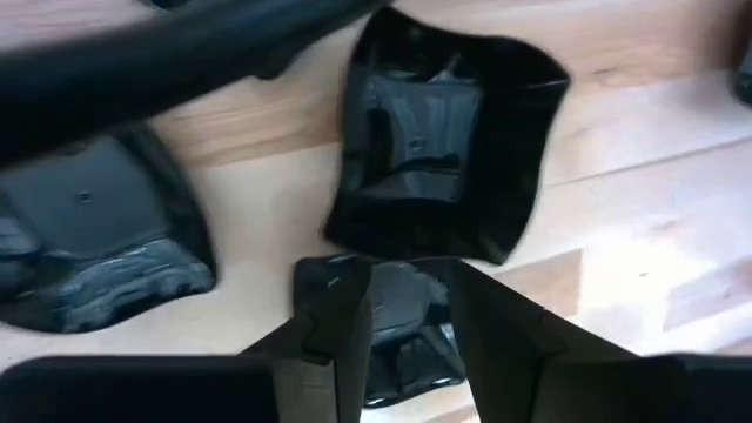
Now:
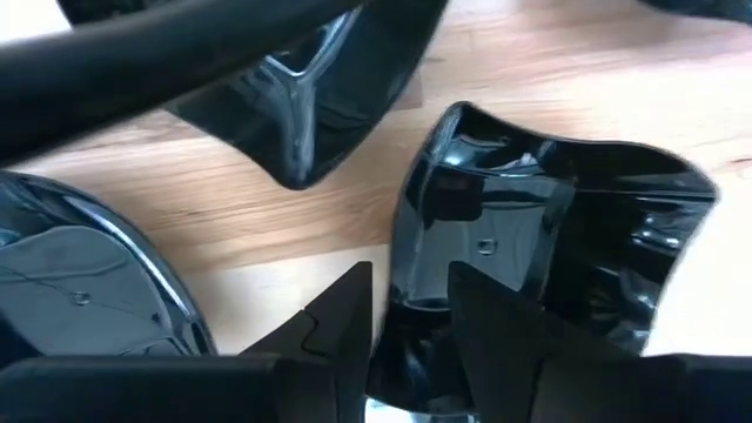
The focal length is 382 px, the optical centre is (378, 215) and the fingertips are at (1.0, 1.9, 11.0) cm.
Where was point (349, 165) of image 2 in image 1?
[301, 77]
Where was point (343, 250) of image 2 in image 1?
[304, 149]
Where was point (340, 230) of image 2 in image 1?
[298, 132]
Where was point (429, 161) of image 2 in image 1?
[365, 69]
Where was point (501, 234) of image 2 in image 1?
[427, 132]
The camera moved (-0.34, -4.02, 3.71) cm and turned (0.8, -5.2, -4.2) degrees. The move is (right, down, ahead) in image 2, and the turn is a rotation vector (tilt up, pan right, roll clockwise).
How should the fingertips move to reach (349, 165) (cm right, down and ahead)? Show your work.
In image 1: (301, 77)
Lens distortion: small
Without the rotation = (301, 77) rotated by (-0.8, 5.2, 4.2) degrees = (347, 81)
Shift in y = 81 - 165 = -84 px
Pixels from centre = 81 - 215 = -134 px
Depth = (focal length * move down - pixels from centre * move ahead) / shift = (382 * (-4.02) - (-134) * 3.71) / (-84) = (-1535.64 - (-497.14)) / (-84) = -1038.5 / (-84) = 12.4 cm
Right of the camera = (x - centre x) * depth / focal length = (349 - 378) * 12.4 / 382 = -0.9 cm
Down from the camera = (y - centre y) * depth / focal length = (165 - 215) * 12.4 / 382 = -1.6 cm
Offset = (right, down, depth) - fingertips = (-0.9, -1.6, 12.4) - (1.0, 1.9, 11.0) = (-1.9, -3.5, 1.4) cm
Is that point where the fingertips would close? no
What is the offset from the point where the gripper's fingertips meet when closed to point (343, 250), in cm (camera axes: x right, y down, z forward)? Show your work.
In image 1: (304, 149)
Lens distortion: small
Without the rotation = (304, 149) rotated by (-0.8, 5.2, 4.2) degrees = (344, 151)
Shift in y = 151 - 250 = -99 px
Pixels from centre = 151 - 215 = -64 px
Depth = (focal length * move down - pixels from centre * move ahead) / shift = (382 * (-4.02) - (-64) * 3.71) / (-99) = (-1535.64 - (-237.44)) / (-99) = -1298.2 / (-99) = 13.1 cm
Right of the camera = (x - centre x) * depth / focal length = (343 - 378) * 13.1 / 382 = -1.2 cm
Down from the camera = (y - centre y) * depth / focal length = (250 - 215) * 13.1 / 382 = 1.2 cm
Offset = (right, down, depth) - fingertips = (-1.2, 1.2, 13.1) - (1.0, 1.9, 11.0) = (-2.2, -0.7, 2.1) cm
Is that point where the fingertips would close? no
